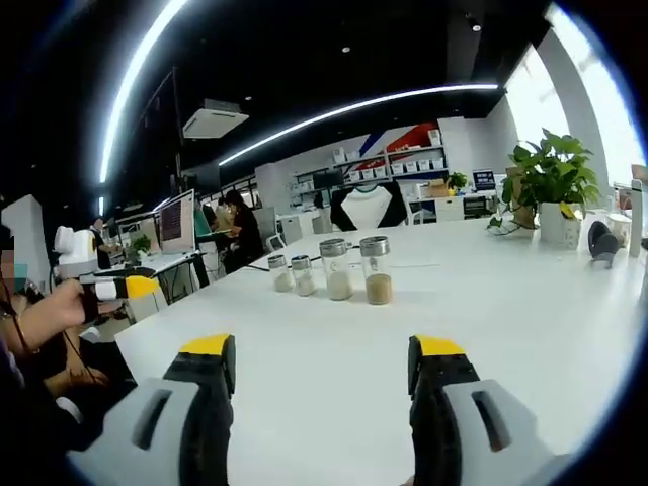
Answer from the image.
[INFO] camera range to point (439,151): 4.0 metres
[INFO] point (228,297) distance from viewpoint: 0.6 metres
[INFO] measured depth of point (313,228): 4.0 metres
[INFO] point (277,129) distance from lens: 4.1 metres
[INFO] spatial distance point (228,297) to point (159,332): 0.2 metres
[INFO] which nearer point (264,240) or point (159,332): point (159,332)
